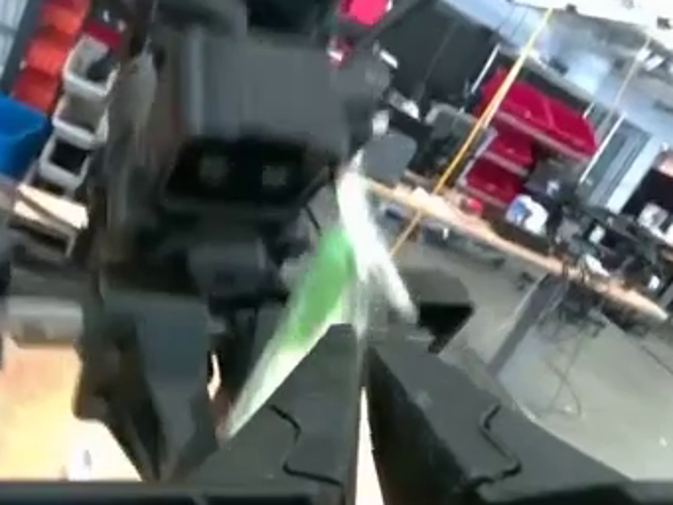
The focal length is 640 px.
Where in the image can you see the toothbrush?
(310,320)

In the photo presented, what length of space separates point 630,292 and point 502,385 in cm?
77.0

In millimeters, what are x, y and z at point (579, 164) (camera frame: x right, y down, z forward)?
(1856, -679, 5014)

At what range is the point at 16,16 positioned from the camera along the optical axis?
232.1 cm

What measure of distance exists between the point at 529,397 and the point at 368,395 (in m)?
3.42

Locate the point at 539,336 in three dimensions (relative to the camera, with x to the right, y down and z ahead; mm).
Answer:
(991, 410, 3209)

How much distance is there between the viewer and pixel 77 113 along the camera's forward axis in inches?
82.88

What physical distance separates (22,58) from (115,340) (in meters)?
2.51

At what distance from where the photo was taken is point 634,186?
503.4 centimetres

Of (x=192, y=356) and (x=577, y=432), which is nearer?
(x=192, y=356)

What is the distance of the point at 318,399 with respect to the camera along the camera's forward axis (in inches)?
2.98

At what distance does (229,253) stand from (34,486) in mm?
165

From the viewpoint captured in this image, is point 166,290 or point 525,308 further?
point 525,308

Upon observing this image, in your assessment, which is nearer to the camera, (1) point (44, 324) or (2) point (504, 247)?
(1) point (44, 324)

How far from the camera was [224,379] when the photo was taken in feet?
0.66

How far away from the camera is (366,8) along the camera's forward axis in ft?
7.06

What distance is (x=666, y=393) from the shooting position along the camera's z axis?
473.3cm

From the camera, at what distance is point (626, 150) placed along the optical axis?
17.455 feet
